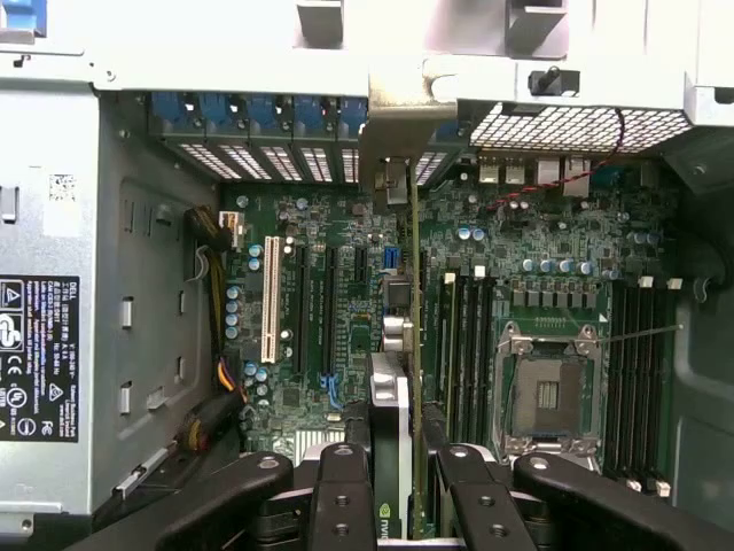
<question>dist the spot at (151, 126) to the spot at (126, 25)? Answer in cm. Round it.</question>
<answer>19 cm</answer>
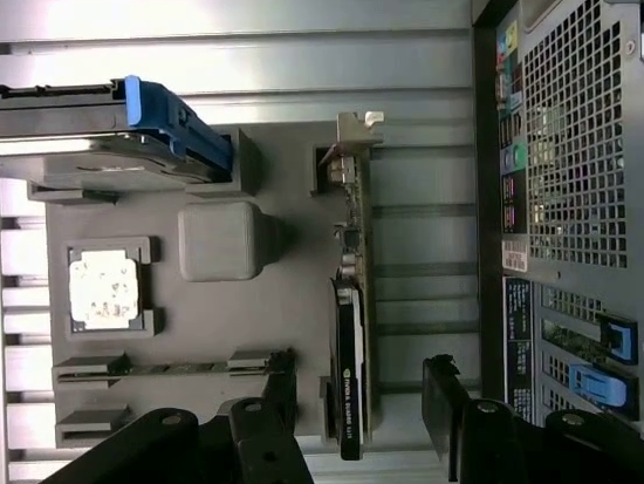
<question>dist the grey parts tray at pixel (220, 331) to the hard drive at pixel (42, 133)? Answer in cm. Round it.</question>
<answer>18 cm</answer>
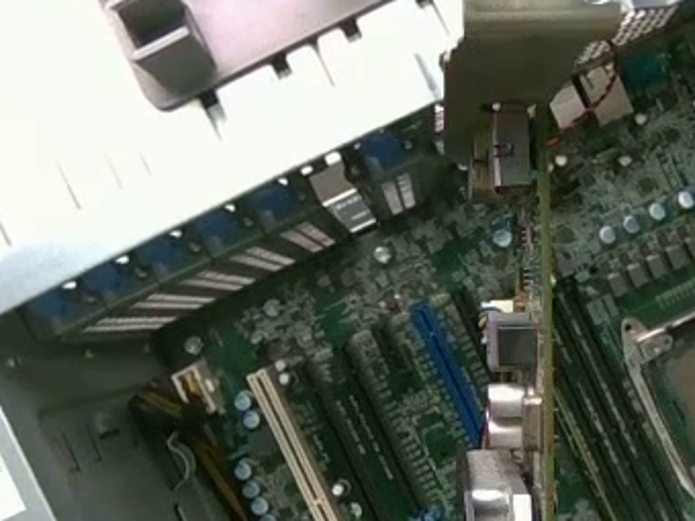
<question>dist the spot at (467, 319) to the spot at (219, 344)? Answer in cm. Round it.</question>
<answer>12 cm</answer>
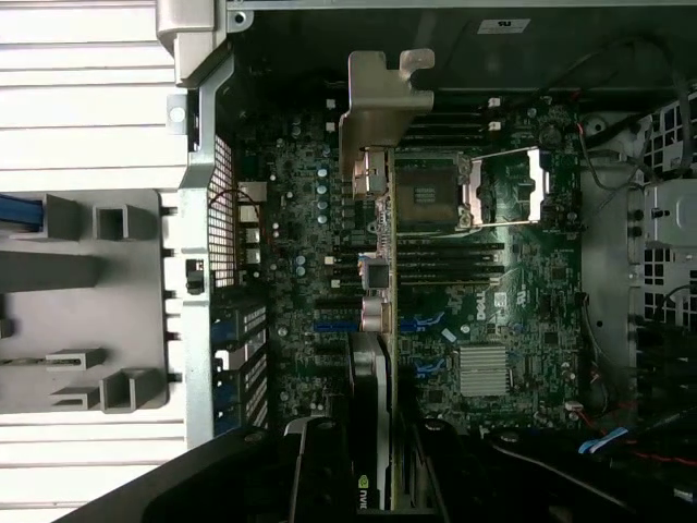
<question>dist the spot at (468, 326) to the spot at (524, 133)? Answer in cm. Round it.</question>
<answer>18 cm</answer>
